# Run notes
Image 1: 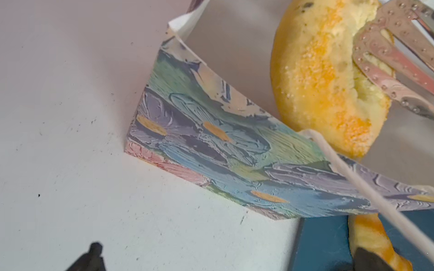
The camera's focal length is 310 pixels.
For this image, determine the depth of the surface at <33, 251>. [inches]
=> approx. 12.4 inches
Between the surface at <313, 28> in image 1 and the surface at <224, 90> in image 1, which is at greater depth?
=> the surface at <313, 28> in image 1
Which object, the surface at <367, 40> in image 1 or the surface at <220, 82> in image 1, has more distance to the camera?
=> the surface at <367, 40> in image 1
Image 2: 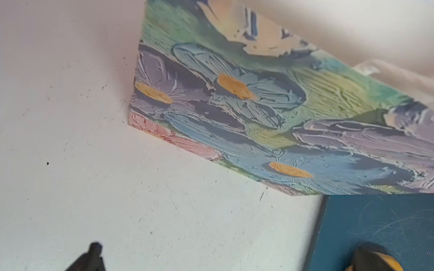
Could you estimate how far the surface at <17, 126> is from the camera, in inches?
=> approx. 11.8 inches
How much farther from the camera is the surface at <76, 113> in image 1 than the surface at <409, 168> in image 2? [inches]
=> 7.4 inches
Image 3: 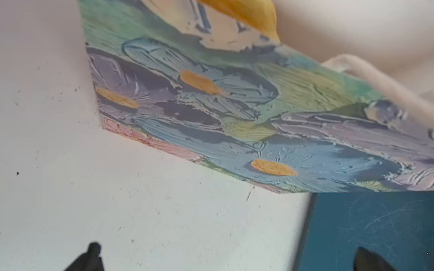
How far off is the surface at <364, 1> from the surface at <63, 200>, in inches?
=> approx. 11.5 inches
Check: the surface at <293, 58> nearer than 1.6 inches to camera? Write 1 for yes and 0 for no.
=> 0
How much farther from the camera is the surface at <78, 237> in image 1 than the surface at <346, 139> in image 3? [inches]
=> 7.7 inches
